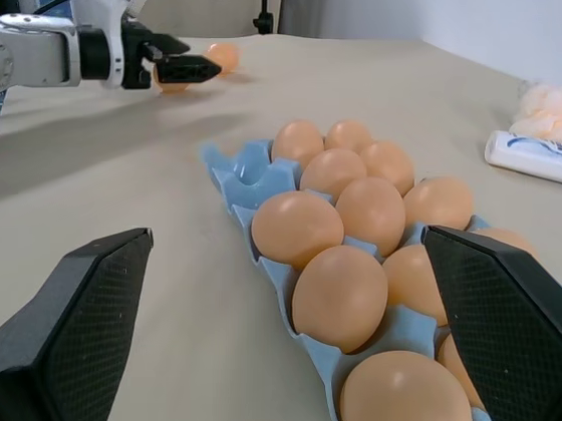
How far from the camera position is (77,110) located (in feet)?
1.369

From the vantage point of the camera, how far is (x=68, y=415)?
61mm

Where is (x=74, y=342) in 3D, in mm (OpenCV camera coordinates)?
(-33, 21, 63)

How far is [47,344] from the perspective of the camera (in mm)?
57

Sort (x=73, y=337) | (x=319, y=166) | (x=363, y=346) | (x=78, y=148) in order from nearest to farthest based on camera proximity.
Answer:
(x=73, y=337)
(x=363, y=346)
(x=319, y=166)
(x=78, y=148)

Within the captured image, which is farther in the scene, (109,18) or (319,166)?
(109,18)

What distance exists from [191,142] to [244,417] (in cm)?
27.1

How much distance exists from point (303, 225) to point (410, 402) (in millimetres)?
96

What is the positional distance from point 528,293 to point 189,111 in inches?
16.58

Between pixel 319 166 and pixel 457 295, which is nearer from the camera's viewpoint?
pixel 457 295

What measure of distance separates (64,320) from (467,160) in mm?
418

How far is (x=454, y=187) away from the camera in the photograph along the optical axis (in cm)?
25.5

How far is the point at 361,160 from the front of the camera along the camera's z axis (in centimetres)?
27.3

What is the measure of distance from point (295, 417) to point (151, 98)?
0.400 metres

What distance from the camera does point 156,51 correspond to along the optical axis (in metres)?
0.393

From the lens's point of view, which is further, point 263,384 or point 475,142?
point 475,142

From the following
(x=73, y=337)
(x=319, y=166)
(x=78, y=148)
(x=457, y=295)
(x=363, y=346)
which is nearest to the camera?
(x=73, y=337)

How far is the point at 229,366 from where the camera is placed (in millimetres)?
189

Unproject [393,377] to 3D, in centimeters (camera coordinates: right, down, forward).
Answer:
(4.1, 6.0, 14.4)

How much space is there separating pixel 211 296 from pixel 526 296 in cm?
18.1

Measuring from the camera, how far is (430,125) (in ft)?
1.560

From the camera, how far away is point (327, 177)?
25.2 cm

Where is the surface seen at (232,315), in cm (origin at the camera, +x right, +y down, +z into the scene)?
(-2.7, 5.7, 21.6)
